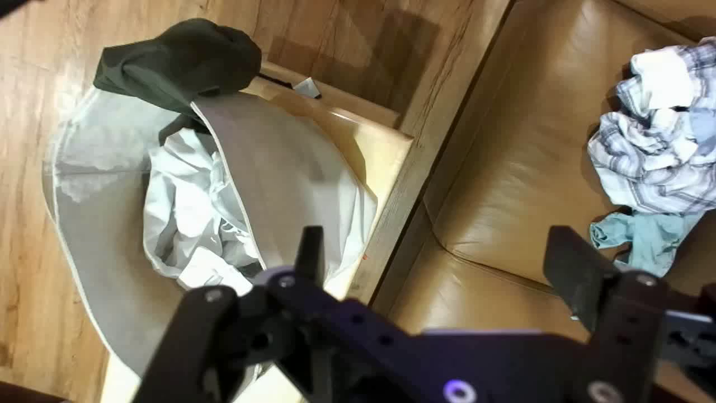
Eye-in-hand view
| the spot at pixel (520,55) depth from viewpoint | 862 mm |
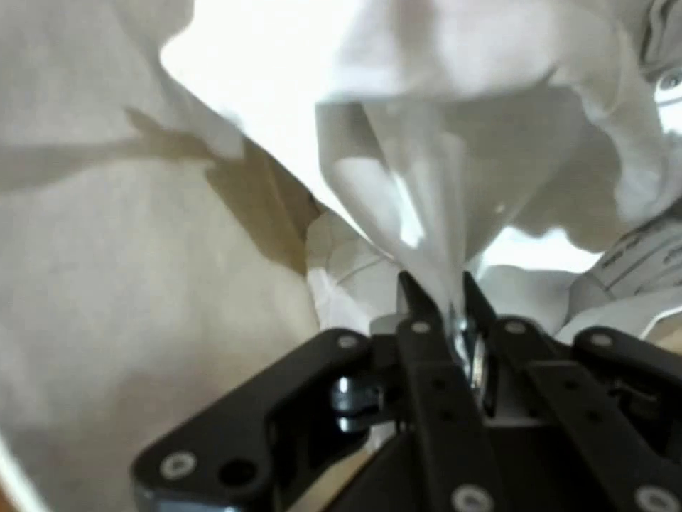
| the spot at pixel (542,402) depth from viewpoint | 96 mm |
